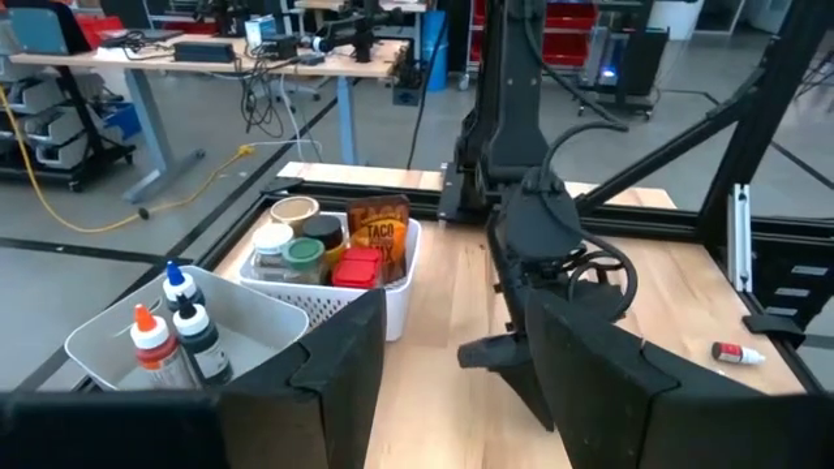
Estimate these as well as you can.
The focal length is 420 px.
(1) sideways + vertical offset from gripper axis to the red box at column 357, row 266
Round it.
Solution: 8 cm to the left and 13 cm down.
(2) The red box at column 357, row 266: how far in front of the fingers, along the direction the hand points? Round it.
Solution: 34 cm.
